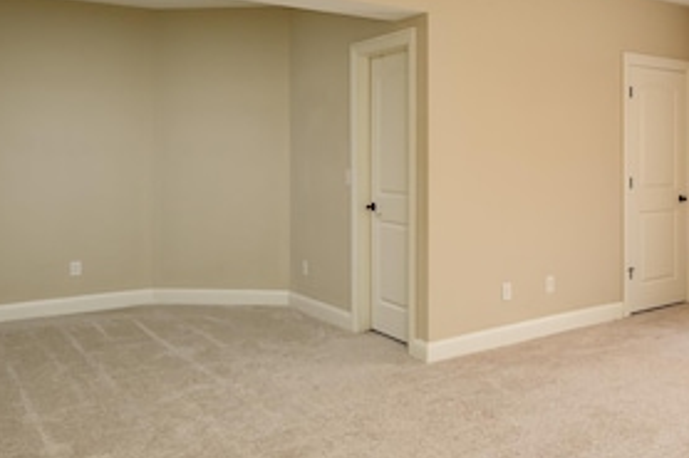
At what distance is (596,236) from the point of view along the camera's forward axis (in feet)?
17.9

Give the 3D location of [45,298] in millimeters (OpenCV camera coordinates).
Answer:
(-2381, 586, 6828)

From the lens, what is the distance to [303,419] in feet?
12.5

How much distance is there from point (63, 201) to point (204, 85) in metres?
1.53

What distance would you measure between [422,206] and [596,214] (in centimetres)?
159

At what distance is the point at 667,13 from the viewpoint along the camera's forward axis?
5.75 metres

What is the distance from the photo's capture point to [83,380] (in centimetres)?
479

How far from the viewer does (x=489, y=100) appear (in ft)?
16.1

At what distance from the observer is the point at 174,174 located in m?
7.05

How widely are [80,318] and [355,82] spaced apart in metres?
3.06

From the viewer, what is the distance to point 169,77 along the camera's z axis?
23.1 ft

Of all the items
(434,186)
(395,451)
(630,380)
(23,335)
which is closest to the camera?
(395,451)

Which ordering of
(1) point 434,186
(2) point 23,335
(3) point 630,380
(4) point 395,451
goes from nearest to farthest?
(4) point 395,451
(3) point 630,380
(1) point 434,186
(2) point 23,335

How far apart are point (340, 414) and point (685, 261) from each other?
376 centimetres

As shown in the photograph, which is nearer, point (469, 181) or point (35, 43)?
point (469, 181)

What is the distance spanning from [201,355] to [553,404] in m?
2.51

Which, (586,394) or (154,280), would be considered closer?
(586,394)

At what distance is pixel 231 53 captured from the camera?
6862 millimetres

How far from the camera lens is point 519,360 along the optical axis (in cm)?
462

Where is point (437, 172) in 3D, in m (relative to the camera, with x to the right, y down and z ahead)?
(0.64, -0.38, 4.75)

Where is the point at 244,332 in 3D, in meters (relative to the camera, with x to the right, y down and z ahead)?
(-0.69, 0.79, 5.78)

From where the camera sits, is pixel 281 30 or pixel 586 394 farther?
pixel 281 30

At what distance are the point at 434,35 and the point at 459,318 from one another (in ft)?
6.19
